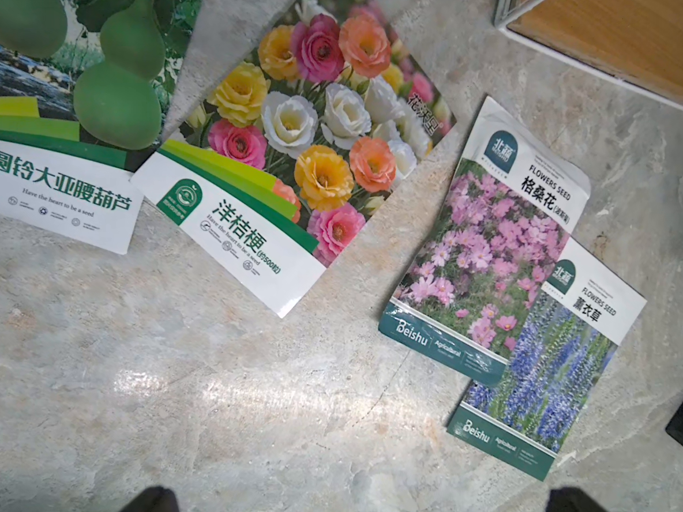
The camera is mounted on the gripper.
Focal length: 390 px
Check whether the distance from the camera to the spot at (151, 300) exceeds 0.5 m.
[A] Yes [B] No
[B] No

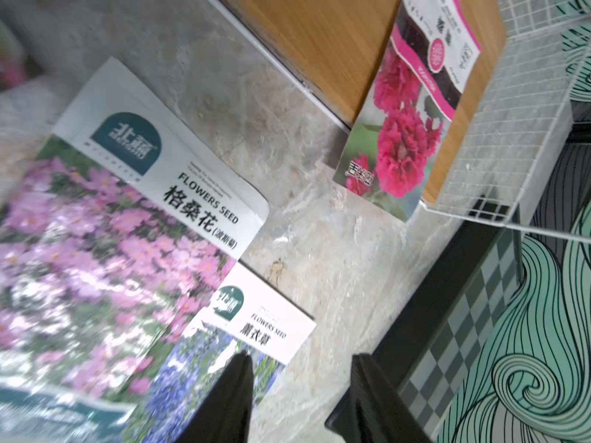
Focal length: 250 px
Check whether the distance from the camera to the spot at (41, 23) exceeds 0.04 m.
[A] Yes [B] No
[A] Yes

